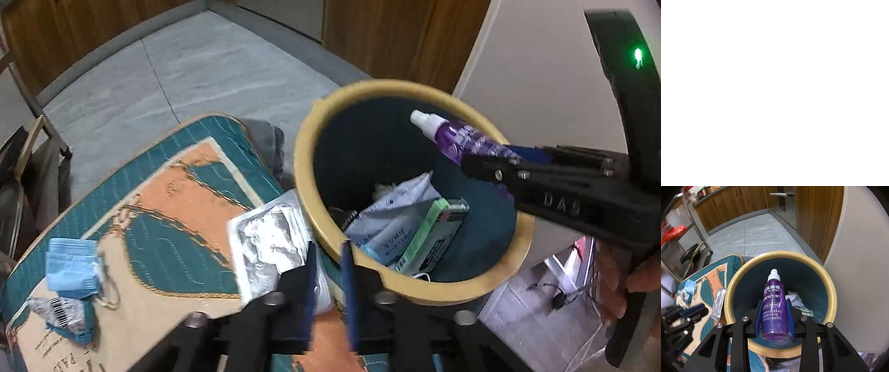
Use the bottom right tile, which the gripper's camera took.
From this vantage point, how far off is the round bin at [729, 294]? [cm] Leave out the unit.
19.0
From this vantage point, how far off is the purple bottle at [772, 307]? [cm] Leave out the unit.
9.7
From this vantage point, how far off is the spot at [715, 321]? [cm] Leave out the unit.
18.4
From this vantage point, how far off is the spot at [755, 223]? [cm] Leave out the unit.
101.3
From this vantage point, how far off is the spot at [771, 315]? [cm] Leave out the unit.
9.2
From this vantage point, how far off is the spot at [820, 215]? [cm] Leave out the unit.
26.2
